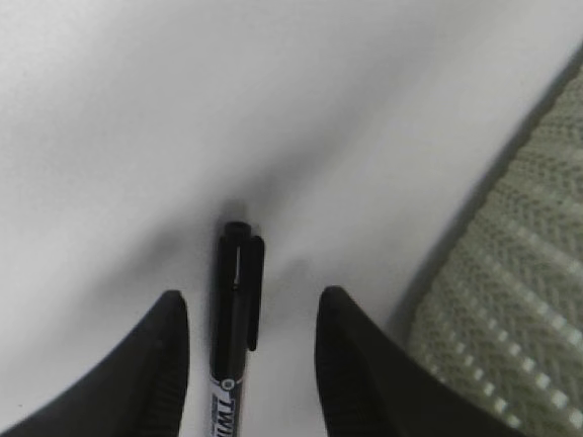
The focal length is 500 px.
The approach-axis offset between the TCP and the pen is 0.8 inches.
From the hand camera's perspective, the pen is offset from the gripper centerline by 0.4 inches up.
